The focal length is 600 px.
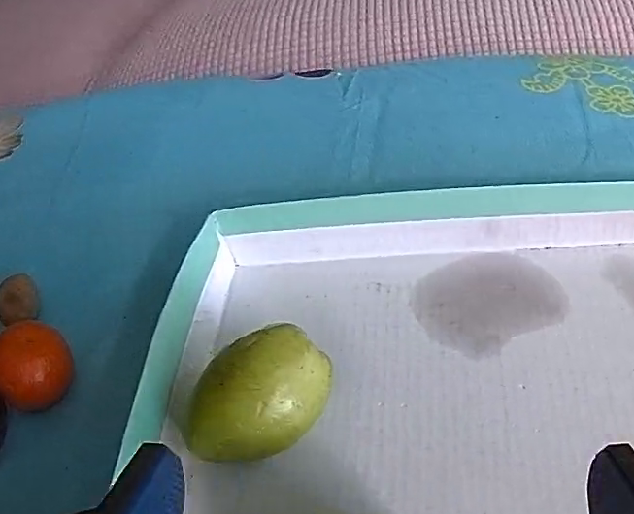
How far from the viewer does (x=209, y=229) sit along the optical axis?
247mm

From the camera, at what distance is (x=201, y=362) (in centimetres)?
22.7

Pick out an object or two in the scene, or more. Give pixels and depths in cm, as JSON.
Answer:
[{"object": "white tray", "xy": [190, 305], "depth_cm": 22.9}]

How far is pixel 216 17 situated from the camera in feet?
1.640

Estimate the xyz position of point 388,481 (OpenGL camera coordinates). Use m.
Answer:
(0.022, -0.072, -0.181)

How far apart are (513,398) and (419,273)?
0.226 ft

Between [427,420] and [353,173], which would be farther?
[353,173]

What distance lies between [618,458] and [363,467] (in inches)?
4.20

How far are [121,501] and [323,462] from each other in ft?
0.359

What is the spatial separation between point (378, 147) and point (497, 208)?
0.096 meters

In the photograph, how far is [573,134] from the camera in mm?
289

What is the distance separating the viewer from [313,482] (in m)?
0.187

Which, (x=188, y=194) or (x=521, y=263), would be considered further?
(x=188, y=194)

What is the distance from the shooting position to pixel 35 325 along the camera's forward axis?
0.237 m

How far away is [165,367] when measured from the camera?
0.208 metres

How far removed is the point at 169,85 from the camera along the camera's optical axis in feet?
1.345

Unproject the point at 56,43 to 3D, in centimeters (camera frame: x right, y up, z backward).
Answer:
(-29.6, 24.1, -59.4)

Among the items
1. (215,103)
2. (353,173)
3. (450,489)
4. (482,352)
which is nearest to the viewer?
(450,489)
